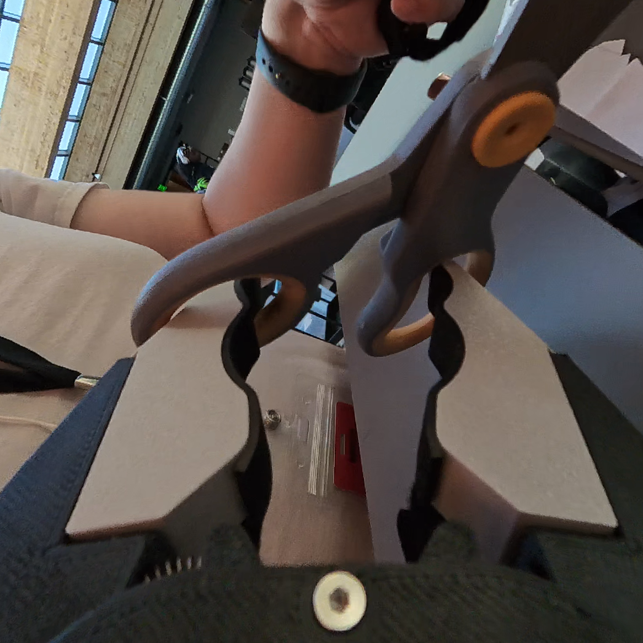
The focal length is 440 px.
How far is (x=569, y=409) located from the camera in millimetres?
78

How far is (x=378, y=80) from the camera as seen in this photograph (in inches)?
114.17

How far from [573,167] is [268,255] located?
0.149m

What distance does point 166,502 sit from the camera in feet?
0.222

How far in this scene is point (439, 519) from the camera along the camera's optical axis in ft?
0.545

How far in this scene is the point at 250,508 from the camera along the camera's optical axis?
0.080 m

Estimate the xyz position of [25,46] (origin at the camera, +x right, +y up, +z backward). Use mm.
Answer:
(-3048, 2890, -4643)

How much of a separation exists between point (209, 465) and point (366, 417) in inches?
7.13

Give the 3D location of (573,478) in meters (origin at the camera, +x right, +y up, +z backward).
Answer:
(0.039, -0.024, -0.067)

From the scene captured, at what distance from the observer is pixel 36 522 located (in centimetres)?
6.7

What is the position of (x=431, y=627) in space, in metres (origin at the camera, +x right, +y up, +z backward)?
(0.012, -0.033, -0.050)

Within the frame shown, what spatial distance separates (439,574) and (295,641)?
1.8 cm

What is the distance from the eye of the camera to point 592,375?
133mm

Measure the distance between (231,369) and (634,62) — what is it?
0.603ft

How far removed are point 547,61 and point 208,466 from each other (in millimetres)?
91

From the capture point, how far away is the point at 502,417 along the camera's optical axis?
7.7 cm

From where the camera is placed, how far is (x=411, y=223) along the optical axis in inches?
3.89
